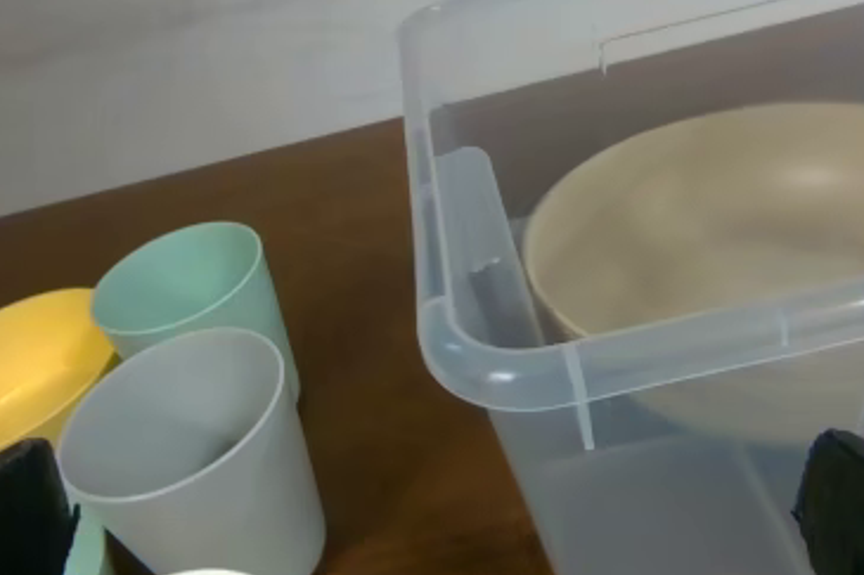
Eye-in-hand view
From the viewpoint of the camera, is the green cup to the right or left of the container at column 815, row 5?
left
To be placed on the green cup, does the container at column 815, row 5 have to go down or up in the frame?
down
